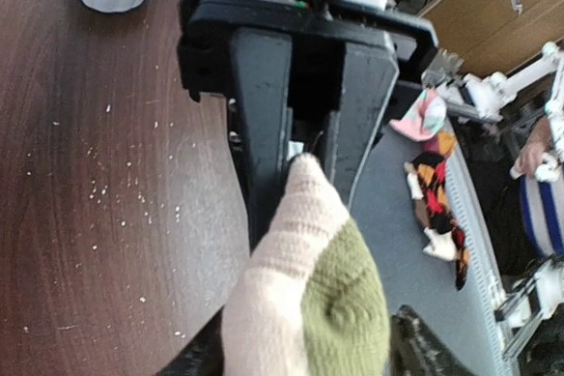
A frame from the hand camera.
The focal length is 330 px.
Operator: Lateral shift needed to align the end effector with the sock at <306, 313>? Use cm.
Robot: left: 0.2 cm
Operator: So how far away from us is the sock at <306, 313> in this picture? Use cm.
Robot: 5.9 cm
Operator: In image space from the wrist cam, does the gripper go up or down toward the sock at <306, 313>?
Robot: up
